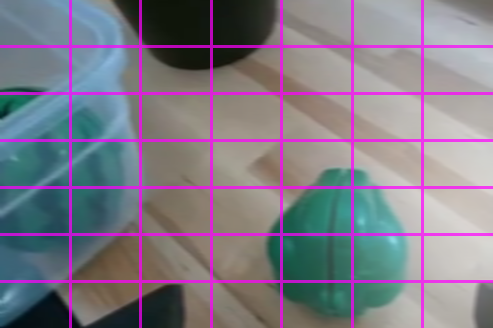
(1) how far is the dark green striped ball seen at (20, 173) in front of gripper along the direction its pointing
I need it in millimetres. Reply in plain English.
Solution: 27 mm or so.
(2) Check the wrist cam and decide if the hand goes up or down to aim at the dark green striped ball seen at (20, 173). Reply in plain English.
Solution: Up, in the image.
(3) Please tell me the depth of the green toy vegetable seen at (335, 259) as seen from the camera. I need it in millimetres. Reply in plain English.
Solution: The camera is 136 mm from the green toy vegetable seen at (335, 259).
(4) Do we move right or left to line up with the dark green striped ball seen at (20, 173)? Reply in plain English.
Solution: The dark green striped ball seen at (20, 173)? left.
